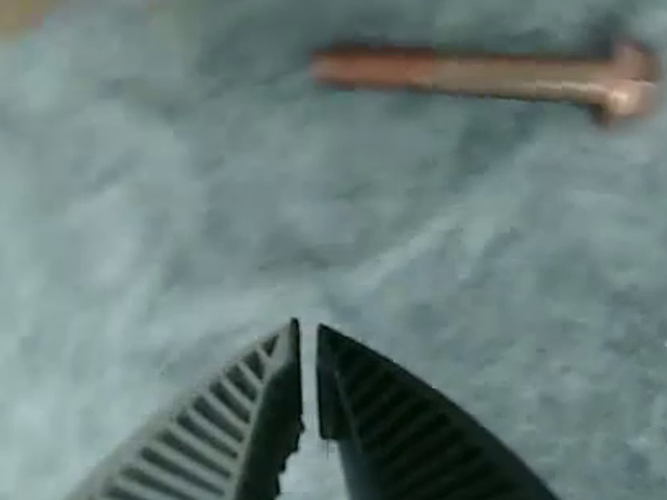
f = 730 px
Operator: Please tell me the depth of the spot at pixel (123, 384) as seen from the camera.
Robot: Approx. 20.9 centimetres.
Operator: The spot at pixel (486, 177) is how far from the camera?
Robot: Approx. 17.4 centimetres.
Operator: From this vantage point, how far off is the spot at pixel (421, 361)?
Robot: Approx. 19.2 centimetres.
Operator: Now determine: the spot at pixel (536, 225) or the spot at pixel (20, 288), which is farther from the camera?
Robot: The spot at pixel (20, 288).
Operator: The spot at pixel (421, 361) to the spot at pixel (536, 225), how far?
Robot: Approx. 4.8 centimetres.
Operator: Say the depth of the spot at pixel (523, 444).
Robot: Approx. 18.8 centimetres.
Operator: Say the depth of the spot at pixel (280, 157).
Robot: Approx. 18.7 centimetres.
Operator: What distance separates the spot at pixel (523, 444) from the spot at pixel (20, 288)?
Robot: Approx. 14.3 centimetres.
